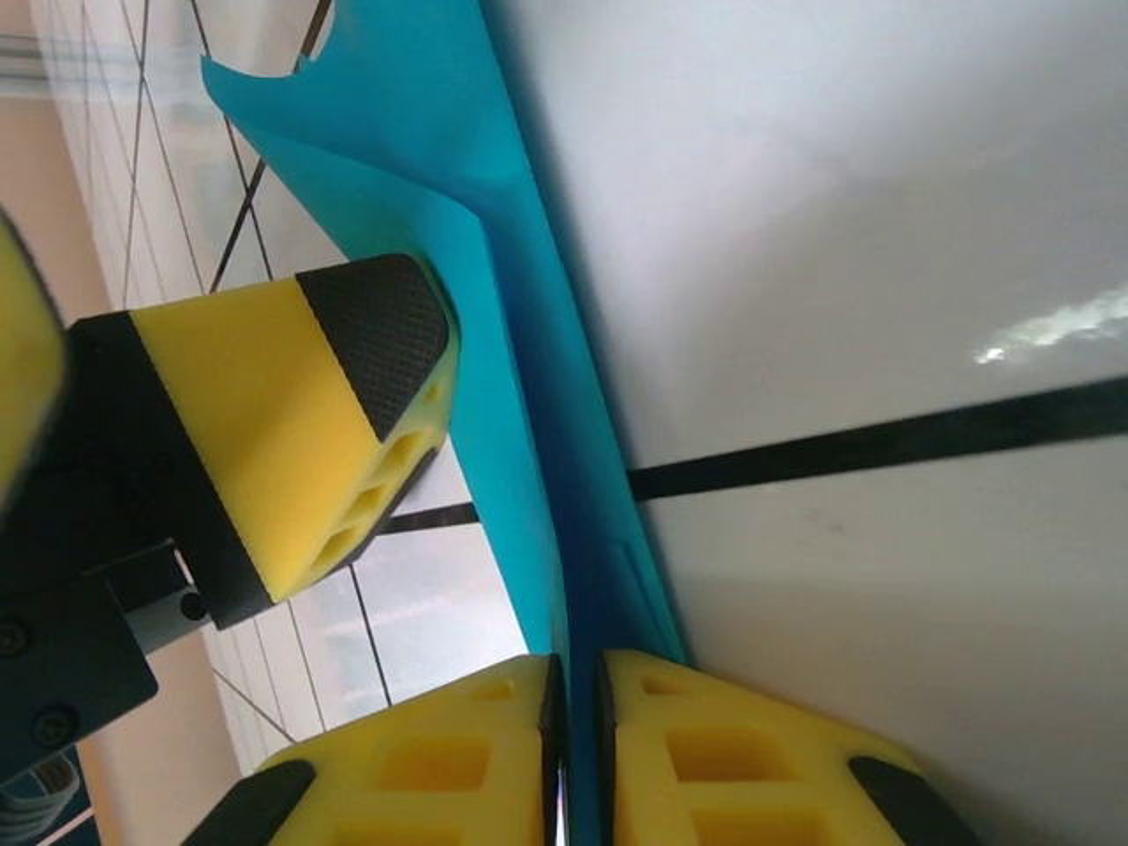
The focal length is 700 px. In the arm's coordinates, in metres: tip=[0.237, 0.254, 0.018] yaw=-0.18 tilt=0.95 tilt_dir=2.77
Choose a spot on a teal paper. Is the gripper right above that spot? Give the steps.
Teal paper: pixel (393, 140)
Where the gripper would land: (578, 687)
Gap right in the picture ~ -0.046 m
Gap up in the picture ~ 0.072 m
Picture right, in the arm's axes = (cos(yaw), sin(yaw)) = (cos(-0.18), sin(-0.18)) = (0.984, -0.179)
Picture up, in the arm's axes = (-sin(yaw), cos(yaw)) = (0.179, 0.984)
Move = gap right * picture right + gap up * picture up = -0.046 * (0.984, -0.179) + 0.072 * (0.179, 0.984) = (-0.032, 0.079) m
Target = tip + move = (0.237, 0.254) + (-0.032, 0.079) = (0.205, 0.333) m
Length of the move = sqrt((-0.032)**2 + 0.079**2) = 0.085 m
Lined up (within 0.02 m)? 0.085 >= 0.02, so no
